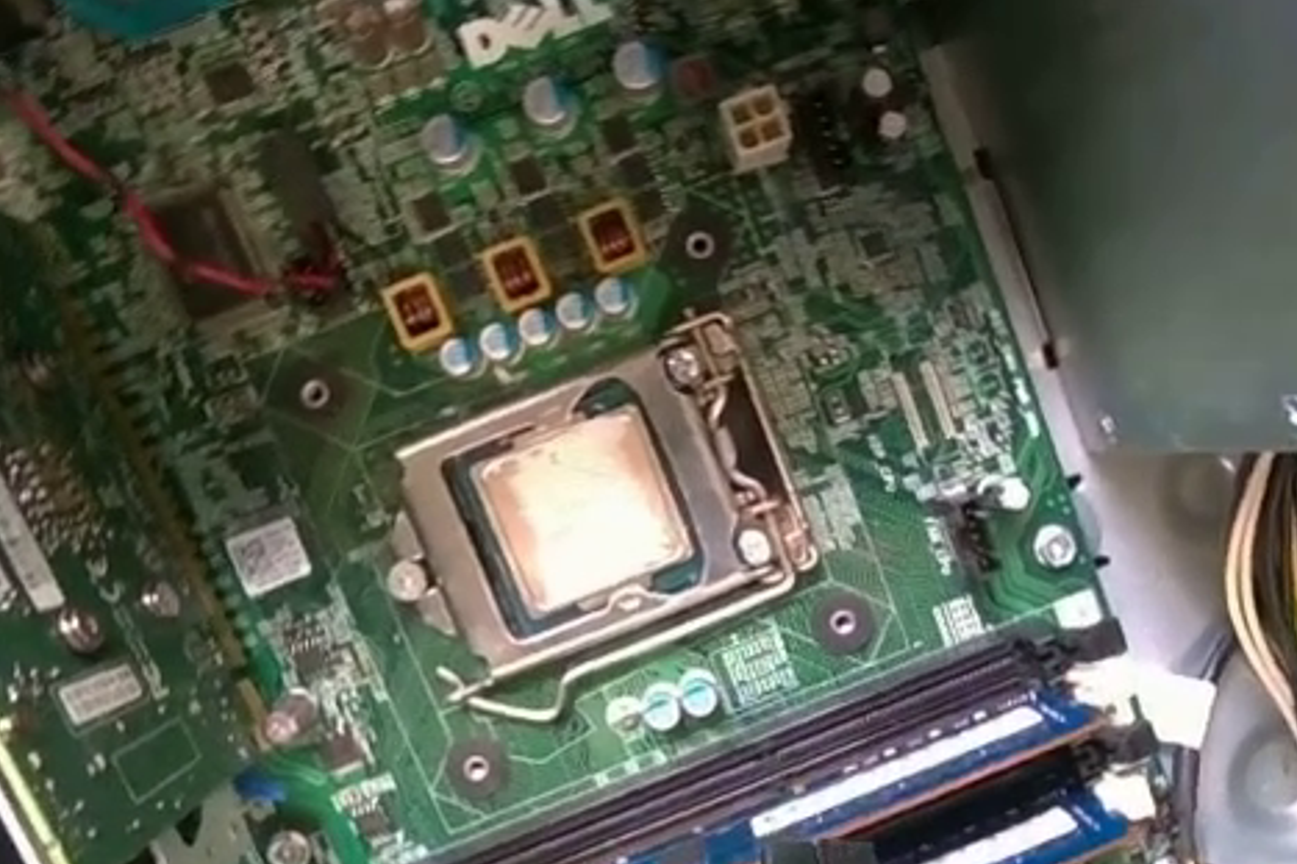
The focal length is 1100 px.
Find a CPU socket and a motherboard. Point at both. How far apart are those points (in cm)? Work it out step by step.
CPU socket: pixel (590, 523), depth ≈ 20.0 cm
Motherboard: pixel (454, 476), depth ≈ 19.9 cm
Offset across the image ≈ 2.6 cm
Depth offset = 20.0 - 19.9 = 0.1 cm
Total distance = √(offset across the image² + depth offset²) = √(2.6² + 0.1²) = 2.6 cm
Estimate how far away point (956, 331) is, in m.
0.206
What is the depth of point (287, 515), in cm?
20.1
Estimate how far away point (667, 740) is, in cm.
21.1
